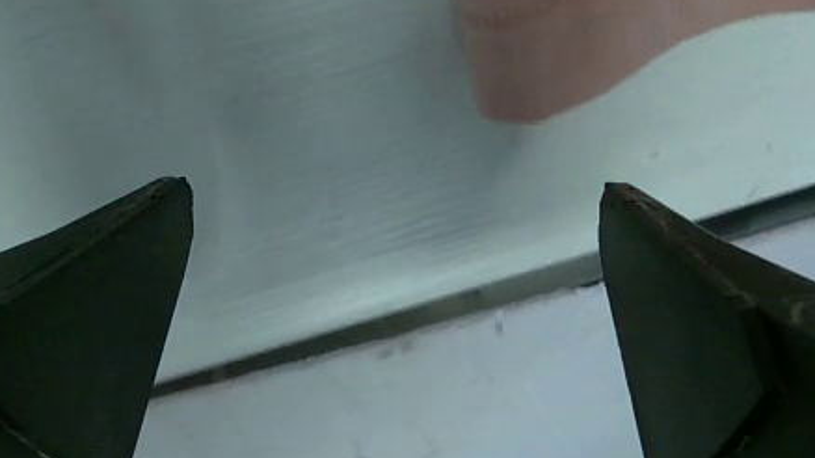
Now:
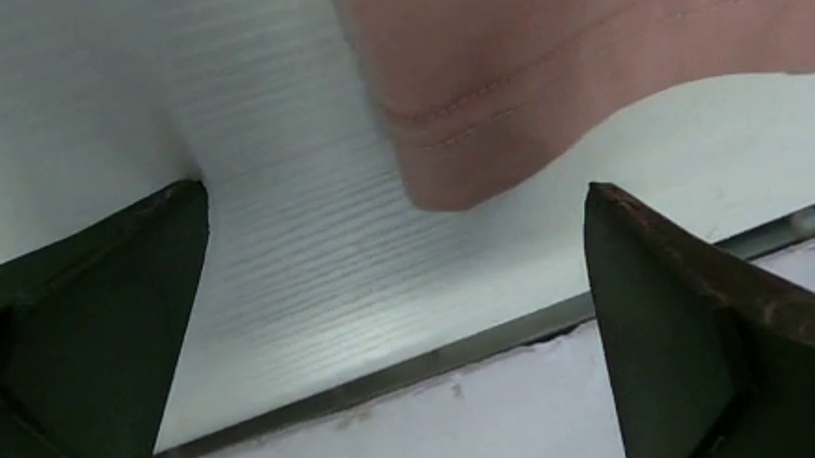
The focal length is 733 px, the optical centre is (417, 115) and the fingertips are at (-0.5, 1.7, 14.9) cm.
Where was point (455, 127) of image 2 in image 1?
[530, 33]
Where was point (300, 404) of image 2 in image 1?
[345, 330]
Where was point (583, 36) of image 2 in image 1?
out of view
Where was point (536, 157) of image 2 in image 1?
[604, 77]
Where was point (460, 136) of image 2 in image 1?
[534, 43]
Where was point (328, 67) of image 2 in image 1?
out of view
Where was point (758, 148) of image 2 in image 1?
[811, 99]
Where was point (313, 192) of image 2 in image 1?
[383, 104]
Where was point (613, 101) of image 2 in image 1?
[682, 28]
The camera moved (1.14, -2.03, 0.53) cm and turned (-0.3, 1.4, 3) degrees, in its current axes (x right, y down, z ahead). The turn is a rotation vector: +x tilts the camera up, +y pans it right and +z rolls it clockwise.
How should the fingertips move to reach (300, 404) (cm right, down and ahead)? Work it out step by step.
In image 1: (345, 330)
Lens distortion: small
Without the rotation = (345, 330) rotated by (0.3, -1.4, -3) degrees = (338, 330)
Disparity in y = 330 − 404 = -74 px
Pixels from centre = 330 − 115 = 215 px
Depth = (focal length × move down − pixels from centre × move ahead) / disparity = (733 × (-2.03) − 215 × 0.53) / (-74) = (-1487.99 − 113.95) / (-74) = -1601.94 / (-74) = 21.6 cm
Right of the camera = (x − centre x) × depth / focal length = (300 − 417) × 21.6 / 733 = -3.4 cm
Down from the camera = (y − centre y) × depth / focal length = (404 − 115) × 21.6 / 733 = 8.5 cm
From the fingertips = (right, down, depth) − fingertips = (-3.4, 8.5, 21.6) − (-0.5, 1.7, 14.9) = (-2.9, 6.8, 6.7) cm
Would closing now pinch that exact spot? no
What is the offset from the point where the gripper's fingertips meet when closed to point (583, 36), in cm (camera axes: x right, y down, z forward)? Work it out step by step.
In image 1: out of view, so can't triangulate
Depth by eye ≈ 15.2 cm
Right of the camera = (x − centre x) × depth / focal length = (583 − 417) × 15.2 / 733 = 3.4 cm
Down from the camera = (y − centre y) × depth / focal length = (36 − 115) × 15.2 / 733 = -1.6 cm
From the fingertips = (right, down, depth) − fingertips = (3.4, -1.6, 15.2) − (-0.5, 1.7, 14.9) = (3.9, -3.3, 0.3) cm
Would closing now pinch that exact spot? no
